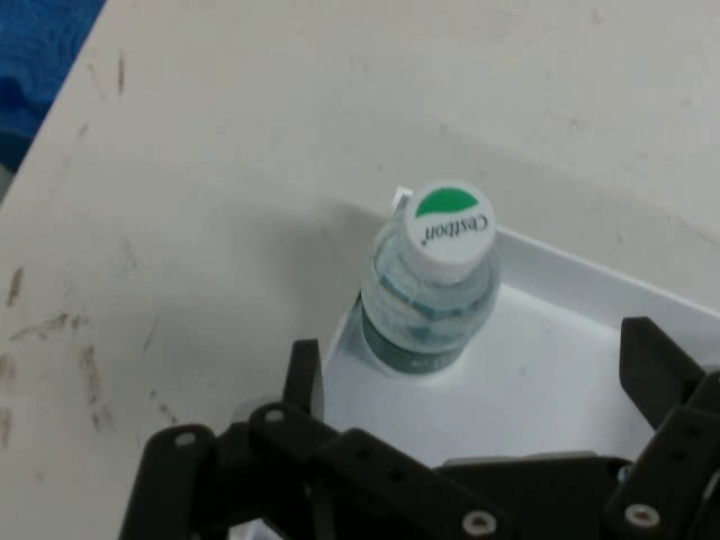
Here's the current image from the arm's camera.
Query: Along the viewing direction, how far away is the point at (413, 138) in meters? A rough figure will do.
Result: 0.43 m
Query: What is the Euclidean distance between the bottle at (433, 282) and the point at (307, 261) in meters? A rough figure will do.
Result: 0.19 m
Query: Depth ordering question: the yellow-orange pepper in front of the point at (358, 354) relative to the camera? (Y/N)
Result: Yellow-orange pepper not found
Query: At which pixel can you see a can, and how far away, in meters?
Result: Not in frame
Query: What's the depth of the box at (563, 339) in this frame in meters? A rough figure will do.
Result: 0.39 m
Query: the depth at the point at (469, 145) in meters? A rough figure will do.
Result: 0.43 m
